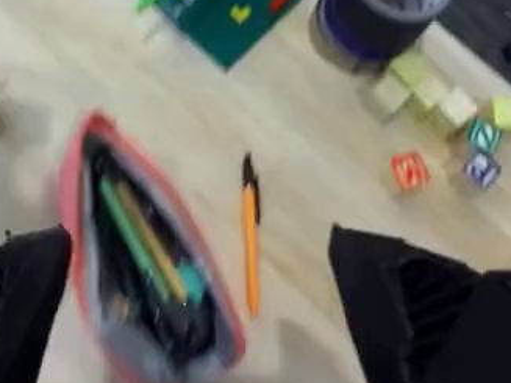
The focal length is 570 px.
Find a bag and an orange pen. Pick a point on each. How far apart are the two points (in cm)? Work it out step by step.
Bag: pixel (144, 288), depth ≈ 47.1 cm
Orange pen: pixel (250, 235), depth ≈ 51.6 cm
Offset in the image plane ≈ 10.1 cm
Depth offset = 51.6 - 47.1 = 4.5 cm
Total distance = √(offset in the image plane² + depth offset²) = √(10.1² + 4.5²) = 11.1 cm
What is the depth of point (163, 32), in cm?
57.2
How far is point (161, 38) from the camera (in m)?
0.570
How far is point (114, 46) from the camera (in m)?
0.564
